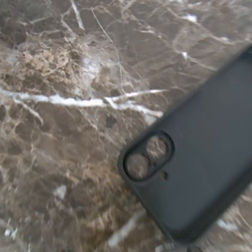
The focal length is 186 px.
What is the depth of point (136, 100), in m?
0.137
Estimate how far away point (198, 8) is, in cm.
15.7
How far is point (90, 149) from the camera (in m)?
0.128
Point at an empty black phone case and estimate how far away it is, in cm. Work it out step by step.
Location: (212, 148)
Edges: (180, 101), (250, 183)
Size in the image = sqrt((250 - 180)^2 + (183 - 101)^2) = 108 px
Physical size ≈ 7.5 cm
Depth = focal length * physical size / size in the image = 186 * 7.5 / 108 = 12.9 cm
